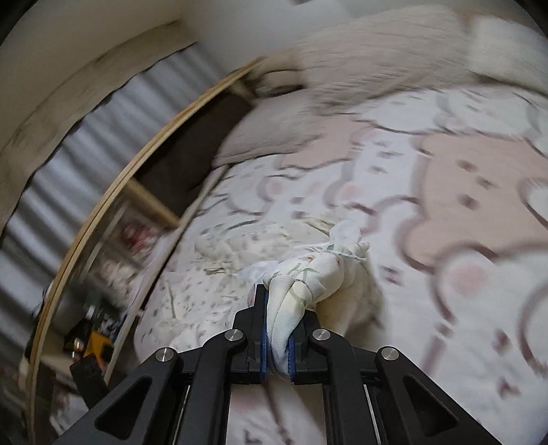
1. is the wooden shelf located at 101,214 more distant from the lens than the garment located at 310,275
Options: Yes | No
Yes
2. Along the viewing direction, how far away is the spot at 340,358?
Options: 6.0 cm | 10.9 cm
6.0 cm
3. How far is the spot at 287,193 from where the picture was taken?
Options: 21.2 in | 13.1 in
21.2 in
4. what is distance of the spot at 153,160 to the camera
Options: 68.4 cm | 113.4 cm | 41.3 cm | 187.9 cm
68.4 cm
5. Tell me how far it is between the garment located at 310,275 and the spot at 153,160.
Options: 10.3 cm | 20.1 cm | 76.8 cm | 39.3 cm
76.8 cm
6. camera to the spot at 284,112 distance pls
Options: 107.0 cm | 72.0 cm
72.0 cm
